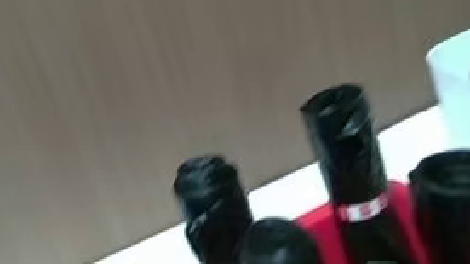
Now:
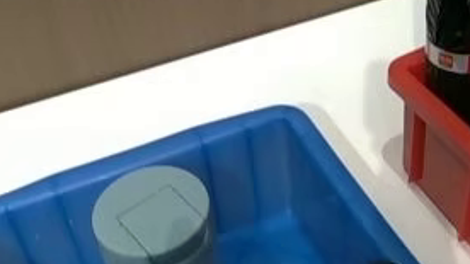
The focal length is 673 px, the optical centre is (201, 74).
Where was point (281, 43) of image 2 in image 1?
[148, 253]
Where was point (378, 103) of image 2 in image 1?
out of view
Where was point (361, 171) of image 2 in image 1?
out of view
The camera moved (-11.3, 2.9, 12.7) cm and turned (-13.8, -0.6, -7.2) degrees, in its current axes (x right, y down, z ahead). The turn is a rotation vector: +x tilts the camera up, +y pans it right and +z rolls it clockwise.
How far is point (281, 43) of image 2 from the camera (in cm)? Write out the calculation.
In image 1: (148, 253)
Lens distortion: small
With the camera's turn undone = (148, 253) rotated by (13.8, 0.6, 7.2) degrees = (145, 80)
Shift in x = 145 − 281 = -136 px
Pixels from centre = 145 − 201 = -56 px
Depth = (focal length × move right − pixels from centre × move ahead) / shift = (673 × (-11.3) − (-56) × 12.7) / (-136) = (-7604.9 − (-711.2)) / (-136) = -6893.7 / (-136) = 50.7 cm
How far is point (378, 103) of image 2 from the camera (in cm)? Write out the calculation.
In image 1: out of view, so can't triangulate
Depth by eye ≈ 43.9 cm
